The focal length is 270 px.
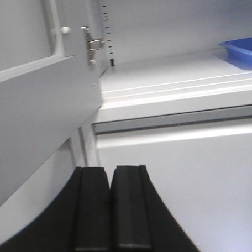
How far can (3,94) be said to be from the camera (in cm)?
19.8

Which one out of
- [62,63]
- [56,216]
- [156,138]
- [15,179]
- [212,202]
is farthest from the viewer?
[212,202]

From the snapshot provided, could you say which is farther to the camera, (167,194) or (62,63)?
(167,194)

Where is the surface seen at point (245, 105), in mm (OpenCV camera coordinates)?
(197, -34, 465)

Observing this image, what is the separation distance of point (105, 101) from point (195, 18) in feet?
1.620

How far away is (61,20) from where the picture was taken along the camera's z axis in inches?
12.49

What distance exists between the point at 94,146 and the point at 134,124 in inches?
3.18

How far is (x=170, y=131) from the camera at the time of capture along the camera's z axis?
0.471 metres

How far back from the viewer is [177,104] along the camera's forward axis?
0.449 m

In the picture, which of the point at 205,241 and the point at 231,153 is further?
the point at 205,241

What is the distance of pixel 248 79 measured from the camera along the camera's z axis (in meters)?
0.476

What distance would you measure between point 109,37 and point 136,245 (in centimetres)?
83.3

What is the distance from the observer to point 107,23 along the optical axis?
2.721 feet

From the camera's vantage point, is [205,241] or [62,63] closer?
[62,63]

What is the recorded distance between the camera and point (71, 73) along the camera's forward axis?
33.4 centimetres

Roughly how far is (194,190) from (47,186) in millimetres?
266

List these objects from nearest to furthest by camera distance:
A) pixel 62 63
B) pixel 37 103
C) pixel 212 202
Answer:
1. pixel 37 103
2. pixel 62 63
3. pixel 212 202

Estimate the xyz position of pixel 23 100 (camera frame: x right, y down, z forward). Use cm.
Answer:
(-8.7, -2.1, 22.7)

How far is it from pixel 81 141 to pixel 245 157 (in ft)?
0.913

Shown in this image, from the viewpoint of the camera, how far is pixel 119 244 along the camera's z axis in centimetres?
7.1

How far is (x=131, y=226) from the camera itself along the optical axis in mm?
78

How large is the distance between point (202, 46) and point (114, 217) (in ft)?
2.761

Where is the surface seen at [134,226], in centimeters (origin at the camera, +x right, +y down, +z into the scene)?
(0.2, 2.8, 7.8)
